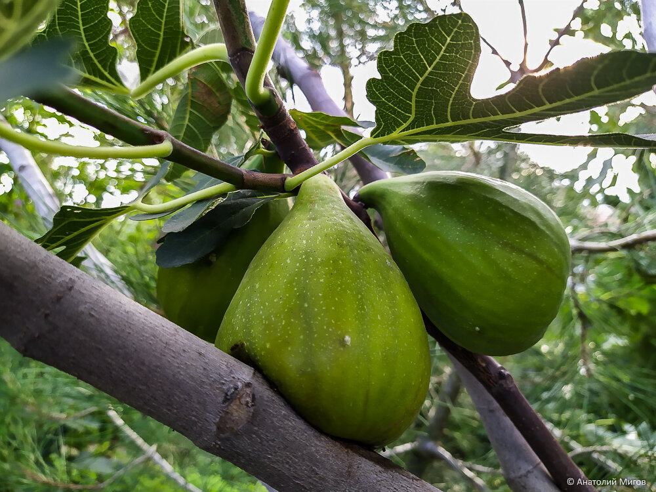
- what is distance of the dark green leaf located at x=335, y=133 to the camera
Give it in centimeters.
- Somewhere near 22.4 cm.
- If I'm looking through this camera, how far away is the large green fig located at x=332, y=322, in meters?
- Maybe 0.153 m.
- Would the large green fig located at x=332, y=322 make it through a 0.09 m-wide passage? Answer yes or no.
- yes
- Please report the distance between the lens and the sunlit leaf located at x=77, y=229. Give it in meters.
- The camera is 0.189 m from the sunlit leaf located at x=77, y=229.
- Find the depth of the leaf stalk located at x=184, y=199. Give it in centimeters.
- I'd say 18.6 cm.
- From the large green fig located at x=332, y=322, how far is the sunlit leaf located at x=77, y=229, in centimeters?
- Somewhere around 8.3 cm.
